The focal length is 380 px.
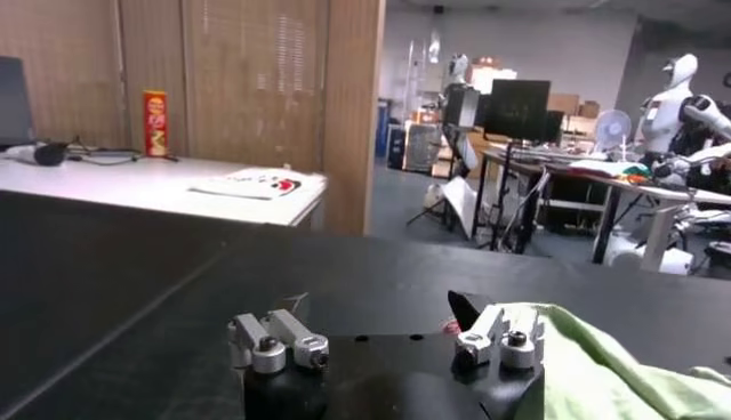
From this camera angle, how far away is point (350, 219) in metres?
1.149

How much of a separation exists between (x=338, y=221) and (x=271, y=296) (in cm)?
78.5

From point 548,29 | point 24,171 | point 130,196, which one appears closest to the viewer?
point 130,196

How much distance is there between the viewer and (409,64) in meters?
6.981

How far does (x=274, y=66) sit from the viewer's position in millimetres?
1344

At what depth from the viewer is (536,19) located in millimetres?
6460

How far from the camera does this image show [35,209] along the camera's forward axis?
0.620 meters

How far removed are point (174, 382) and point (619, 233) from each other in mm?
3263

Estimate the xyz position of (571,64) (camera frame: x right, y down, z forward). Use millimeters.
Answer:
(3609, -2573, 6528)

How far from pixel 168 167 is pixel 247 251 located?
0.683m

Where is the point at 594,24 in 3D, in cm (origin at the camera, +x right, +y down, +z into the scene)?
(390.2, -318.5, 634.3)

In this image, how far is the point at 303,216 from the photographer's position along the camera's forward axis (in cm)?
88.9

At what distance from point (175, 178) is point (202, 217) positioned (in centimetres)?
34.8

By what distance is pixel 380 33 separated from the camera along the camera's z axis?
0.942 m

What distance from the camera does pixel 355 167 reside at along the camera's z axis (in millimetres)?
1111

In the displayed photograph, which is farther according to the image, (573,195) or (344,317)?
(573,195)

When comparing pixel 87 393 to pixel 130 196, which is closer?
pixel 87 393

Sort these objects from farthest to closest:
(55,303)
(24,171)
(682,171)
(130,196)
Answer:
(682,171), (24,171), (130,196), (55,303)

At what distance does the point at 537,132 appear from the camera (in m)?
2.100

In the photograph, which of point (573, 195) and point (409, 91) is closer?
point (573, 195)

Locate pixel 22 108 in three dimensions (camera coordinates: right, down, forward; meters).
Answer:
(-0.963, -0.287, 1.044)

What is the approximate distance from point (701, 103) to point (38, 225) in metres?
3.071

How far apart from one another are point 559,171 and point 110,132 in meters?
2.143
